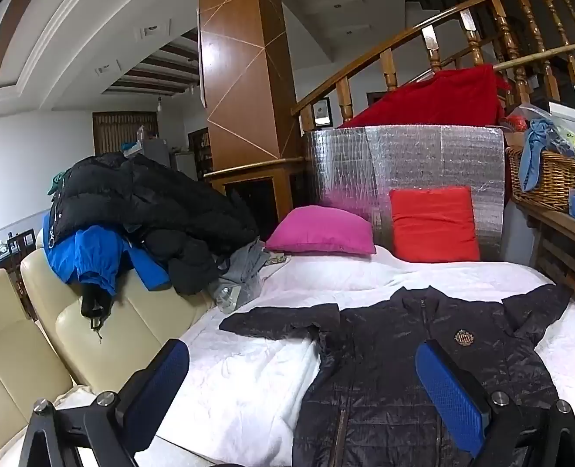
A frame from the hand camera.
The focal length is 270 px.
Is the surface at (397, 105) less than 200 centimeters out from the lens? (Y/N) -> Y
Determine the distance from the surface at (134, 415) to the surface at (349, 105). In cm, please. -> 144 centimeters
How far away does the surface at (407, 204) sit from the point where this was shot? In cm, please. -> 115 centimeters
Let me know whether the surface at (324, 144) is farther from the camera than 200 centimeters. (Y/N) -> N
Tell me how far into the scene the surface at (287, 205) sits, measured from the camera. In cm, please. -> 124 centimeters
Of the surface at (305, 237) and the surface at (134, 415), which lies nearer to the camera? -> the surface at (134, 415)
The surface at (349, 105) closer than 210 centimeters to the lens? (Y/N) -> Y
